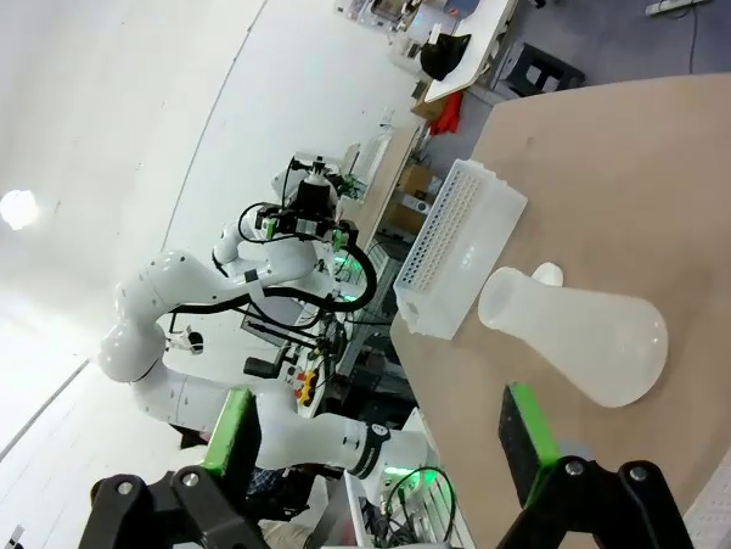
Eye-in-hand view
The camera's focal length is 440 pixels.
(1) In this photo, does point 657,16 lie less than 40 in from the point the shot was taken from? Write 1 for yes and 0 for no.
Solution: 0
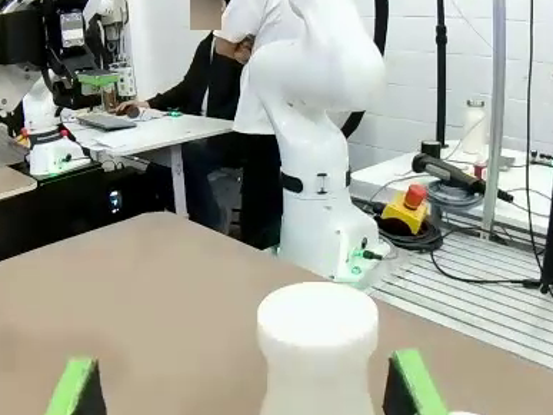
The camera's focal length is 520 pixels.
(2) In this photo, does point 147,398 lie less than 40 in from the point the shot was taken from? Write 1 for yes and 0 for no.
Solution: 1
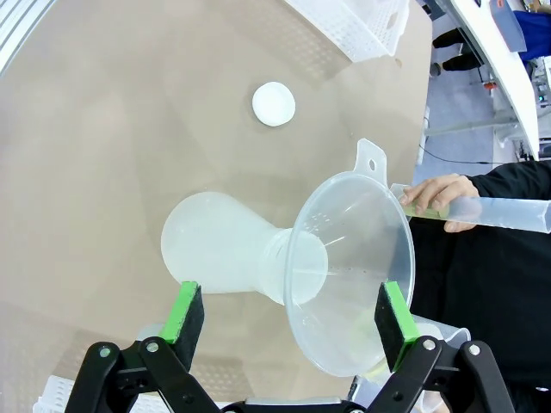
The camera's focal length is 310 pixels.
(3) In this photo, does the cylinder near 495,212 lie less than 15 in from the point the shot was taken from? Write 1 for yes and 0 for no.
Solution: 1
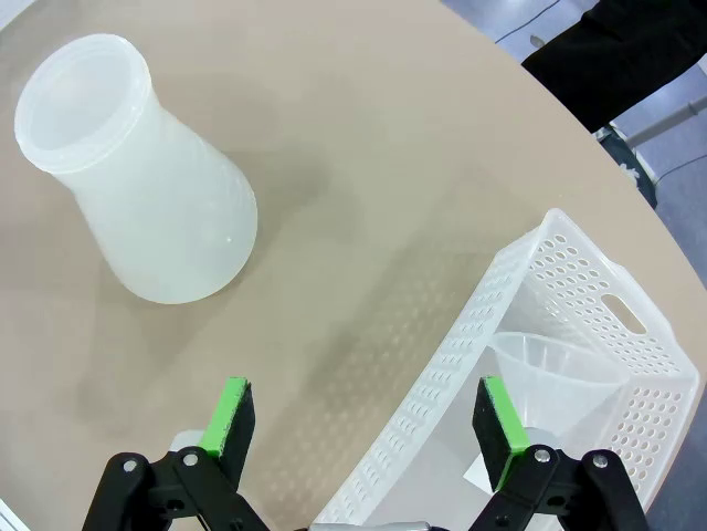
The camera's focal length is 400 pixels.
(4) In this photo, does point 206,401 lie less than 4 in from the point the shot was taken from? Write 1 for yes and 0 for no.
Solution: 0
